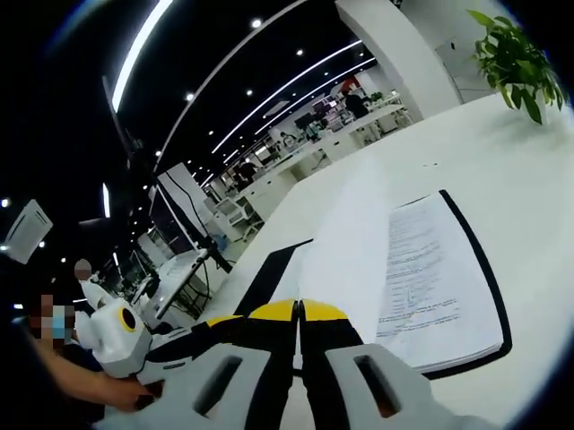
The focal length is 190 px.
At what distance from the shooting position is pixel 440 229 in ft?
0.724

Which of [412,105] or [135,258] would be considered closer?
[135,258]

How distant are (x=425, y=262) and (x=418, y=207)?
134 millimetres

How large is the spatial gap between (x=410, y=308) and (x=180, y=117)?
3815 mm

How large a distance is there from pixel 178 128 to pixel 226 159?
2.789m

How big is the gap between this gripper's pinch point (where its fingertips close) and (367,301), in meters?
0.137

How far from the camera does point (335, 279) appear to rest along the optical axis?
29.5cm

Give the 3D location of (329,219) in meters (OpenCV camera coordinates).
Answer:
(0.095, -0.003, 0.511)

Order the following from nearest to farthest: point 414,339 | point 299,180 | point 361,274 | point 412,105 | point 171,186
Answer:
point 414,339
point 361,274
point 412,105
point 299,180
point 171,186

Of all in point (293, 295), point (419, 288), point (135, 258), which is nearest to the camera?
point (419, 288)

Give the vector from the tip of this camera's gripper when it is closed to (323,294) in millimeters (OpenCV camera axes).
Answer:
(42, 57, 159)

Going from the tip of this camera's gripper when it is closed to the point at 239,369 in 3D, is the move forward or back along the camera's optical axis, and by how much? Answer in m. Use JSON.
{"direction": "back", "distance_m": 0.081}

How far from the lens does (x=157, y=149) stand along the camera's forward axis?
3.111 metres

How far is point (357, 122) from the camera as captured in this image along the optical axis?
8.237 ft

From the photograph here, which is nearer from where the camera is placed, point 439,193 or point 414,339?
point 414,339

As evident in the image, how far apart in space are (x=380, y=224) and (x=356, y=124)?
2.615 metres

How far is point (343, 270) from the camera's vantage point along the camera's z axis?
298 mm

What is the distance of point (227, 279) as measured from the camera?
600 millimetres

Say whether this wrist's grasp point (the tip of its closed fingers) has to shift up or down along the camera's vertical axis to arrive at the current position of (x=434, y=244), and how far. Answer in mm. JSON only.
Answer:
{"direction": "up", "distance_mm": 28}

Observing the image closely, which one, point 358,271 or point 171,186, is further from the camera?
point 171,186

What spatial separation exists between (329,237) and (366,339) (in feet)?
0.874

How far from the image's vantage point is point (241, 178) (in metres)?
4.989

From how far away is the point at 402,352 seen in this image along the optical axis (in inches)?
5.14

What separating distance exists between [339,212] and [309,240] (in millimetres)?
113

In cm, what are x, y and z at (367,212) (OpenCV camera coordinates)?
(16.7, -1.7, 41.5)

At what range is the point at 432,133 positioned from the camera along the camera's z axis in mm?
528

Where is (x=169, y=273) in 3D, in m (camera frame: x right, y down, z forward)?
(-0.493, 0.213, 0.611)
